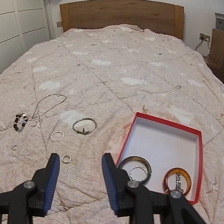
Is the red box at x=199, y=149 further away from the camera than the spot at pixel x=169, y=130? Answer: no
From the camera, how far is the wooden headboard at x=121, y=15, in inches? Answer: Close to 59.1 in.
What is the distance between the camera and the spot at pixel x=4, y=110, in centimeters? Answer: 44.5 cm from the camera.
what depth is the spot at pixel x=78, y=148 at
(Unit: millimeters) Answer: Depth: 351 mm.
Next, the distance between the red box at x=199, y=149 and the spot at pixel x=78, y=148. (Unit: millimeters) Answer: Just about 322 mm.
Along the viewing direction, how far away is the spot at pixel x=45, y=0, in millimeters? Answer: I'd estimate 1471 mm.
